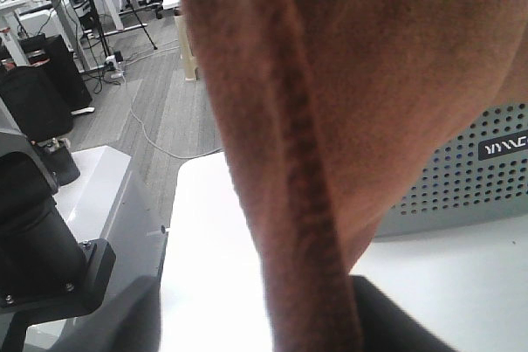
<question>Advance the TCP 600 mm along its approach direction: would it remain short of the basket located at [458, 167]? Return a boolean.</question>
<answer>False</answer>
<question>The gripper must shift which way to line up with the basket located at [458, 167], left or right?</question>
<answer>Right</answer>
